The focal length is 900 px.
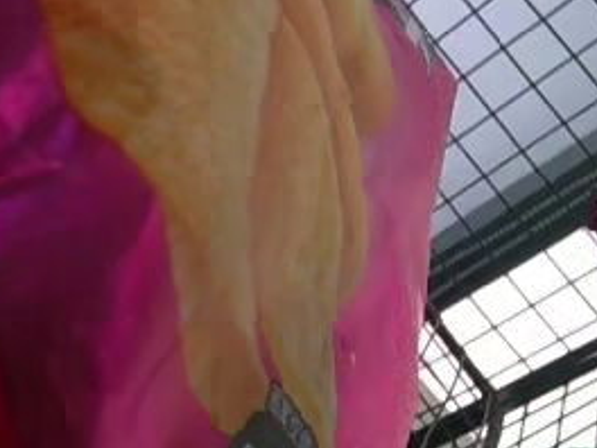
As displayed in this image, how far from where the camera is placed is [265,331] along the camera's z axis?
0.311ft

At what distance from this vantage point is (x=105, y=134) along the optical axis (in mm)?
72

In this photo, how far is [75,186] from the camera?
70mm

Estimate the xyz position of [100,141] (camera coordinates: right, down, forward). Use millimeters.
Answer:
(-16, -7, 72)

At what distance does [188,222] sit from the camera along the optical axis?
3.19 inches

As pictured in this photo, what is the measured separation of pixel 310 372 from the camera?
4.21 inches

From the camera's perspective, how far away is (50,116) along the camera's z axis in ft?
0.223

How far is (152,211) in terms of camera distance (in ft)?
0.252

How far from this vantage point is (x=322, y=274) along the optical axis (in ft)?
0.381

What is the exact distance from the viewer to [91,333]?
0.233 ft
